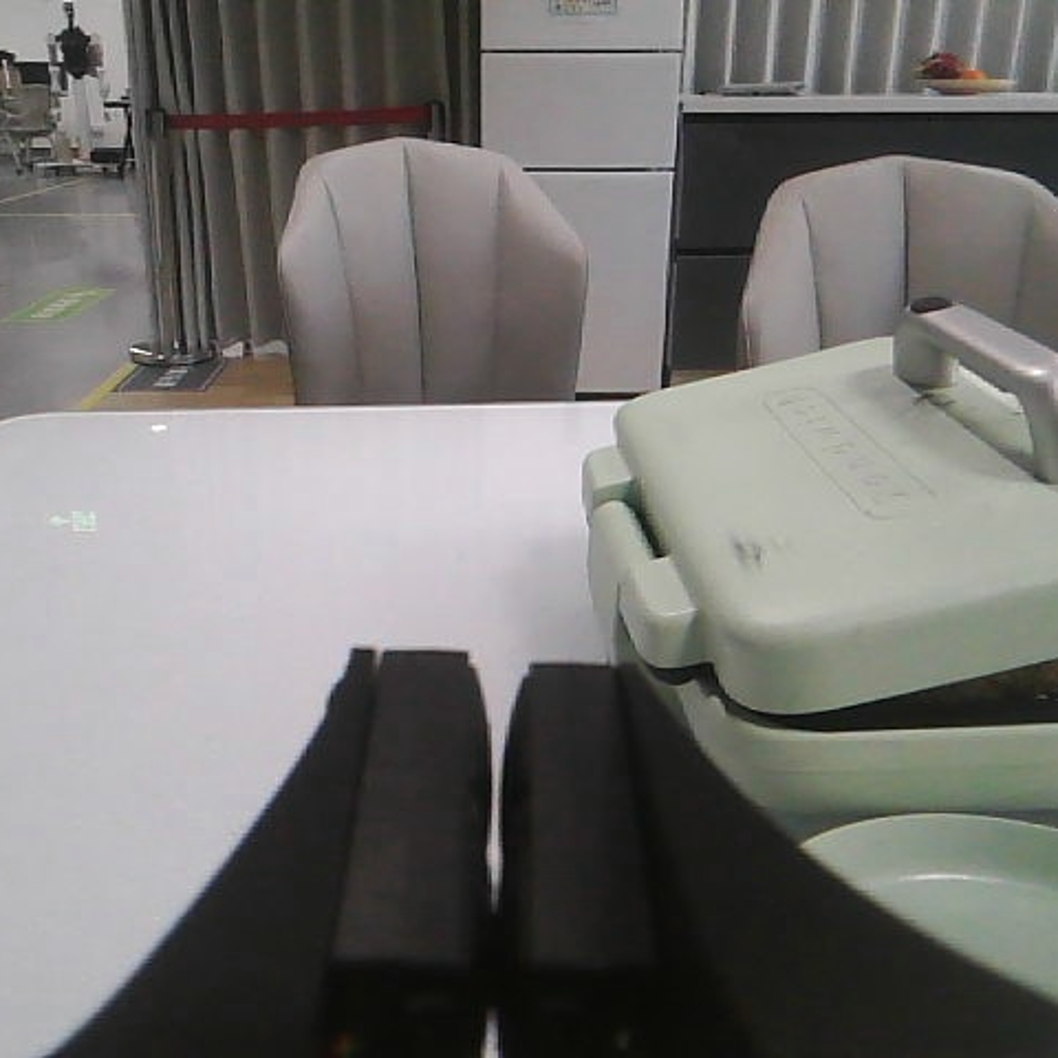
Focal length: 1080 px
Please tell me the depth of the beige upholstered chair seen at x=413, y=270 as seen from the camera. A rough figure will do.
About 175 cm from the camera.

